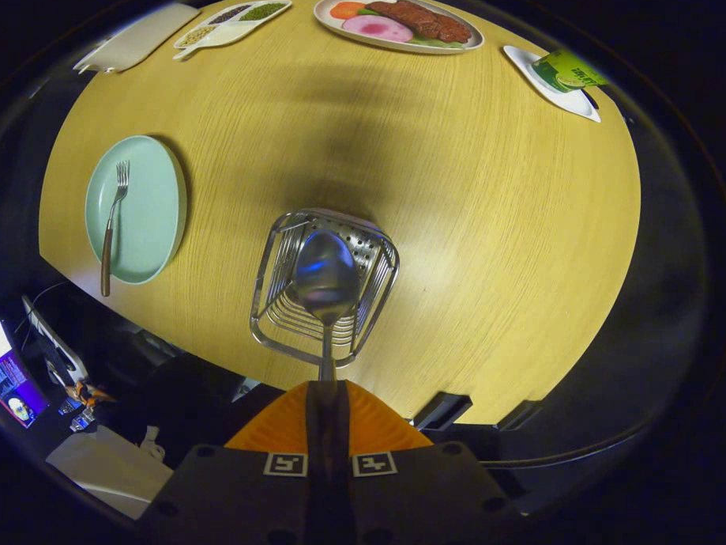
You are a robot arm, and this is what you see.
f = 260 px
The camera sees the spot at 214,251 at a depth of 24.3 centimeters.
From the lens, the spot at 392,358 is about 27.7 centimeters away.
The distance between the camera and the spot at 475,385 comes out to 28.8 centimeters.
